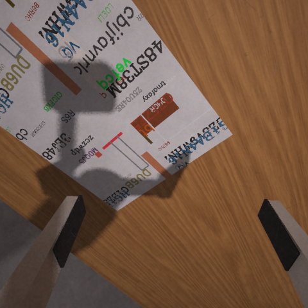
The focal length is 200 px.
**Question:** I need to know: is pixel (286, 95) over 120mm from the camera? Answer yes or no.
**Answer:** Yes

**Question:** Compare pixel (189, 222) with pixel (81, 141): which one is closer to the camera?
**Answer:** Pixel (81, 141)

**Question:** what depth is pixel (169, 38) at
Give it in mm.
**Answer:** 196mm

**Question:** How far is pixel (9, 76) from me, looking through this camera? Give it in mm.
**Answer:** 223mm

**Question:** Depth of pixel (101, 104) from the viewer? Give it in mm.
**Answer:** 234mm

